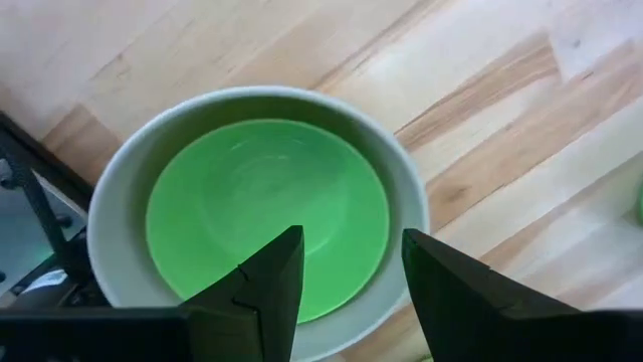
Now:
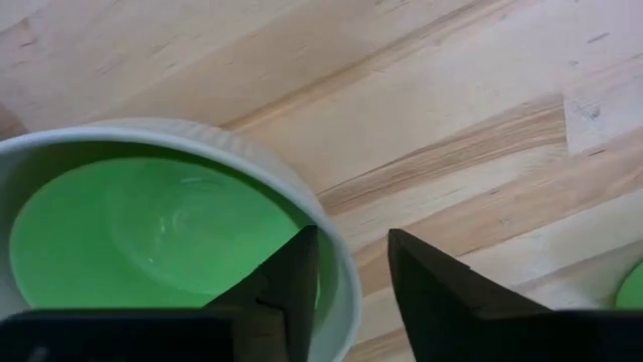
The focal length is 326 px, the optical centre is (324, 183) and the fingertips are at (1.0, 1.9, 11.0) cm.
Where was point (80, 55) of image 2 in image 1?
[162, 74]
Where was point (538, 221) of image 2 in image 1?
[551, 148]
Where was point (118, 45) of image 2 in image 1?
[188, 61]
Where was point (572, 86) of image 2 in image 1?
[552, 23]
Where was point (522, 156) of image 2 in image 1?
[525, 91]
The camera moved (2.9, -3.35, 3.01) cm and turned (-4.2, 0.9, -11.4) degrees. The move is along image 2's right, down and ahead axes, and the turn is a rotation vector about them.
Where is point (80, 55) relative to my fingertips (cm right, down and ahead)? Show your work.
Match in image 1: (162, 74)
Lens distortion: small
Without the rotation = (162, 74) rotated by (4.2, -0.9, 11.4) degrees = (179, 14)
Shift in x = 179 - 80 = 99 px
Pixels from centre = 179 - 324 = -145 px
Depth = (focal length * move right - pixels from centre * move ahead) / shift = (326 * 2.9 - (-145) * 3.01) / 99 = (945.4 - (-436.45)) / 99 = 1381.85 / 99 = 14.0 cm
Right of the camera = (x - centre x) * depth / focal length = (80 - 324) * 14.0 / 326 = -10.5 cm
Down from the camera = (y - centre y) * depth / focal length = (55 - 183) * 14.0 / 326 = -5.5 cm
Offset = (right, down, depth) - fingertips = (-10.5, -5.5, 14.0) - (1.0, 1.9, 11.0) = (-11.5, -7.4, 3.0) cm
Is that point where the fingertips would close? no
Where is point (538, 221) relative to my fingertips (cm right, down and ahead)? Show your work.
Match in image 1: (551, 148)
Lens distortion: small
Without the rotation = (551, 148) rotated by (4.2, -0.9, 11.4) degrees = (549, 169)
Shift in y = 169 - 221 = -52 px
Pixels from centre = 169 - 183 = -14 px
Depth = (focal length * move down - pixels from centre * move ahead) / shift = (326 * (-3.35) - (-14) * 3.01) / (-52) = (-1092.1 - (-42.14)) / (-52) = -1049.96 / (-52) = 20.2 cm
Right of the camera = (x - centre x) * depth / focal length = (538 - 324) * 20.2 / 326 = 13.3 cm
Down from the camera = (y - centre y) * depth / focal length = (221 - 183) * 20.2 / 326 = 2.4 cm
Offset = (right, down, depth) - fingertips = (13.3, 2.4, 20.2) - (1.0, 1.9, 11.0) = (12.3, 0.5, 9.2) cm
Is that point where the fingertips would close? no
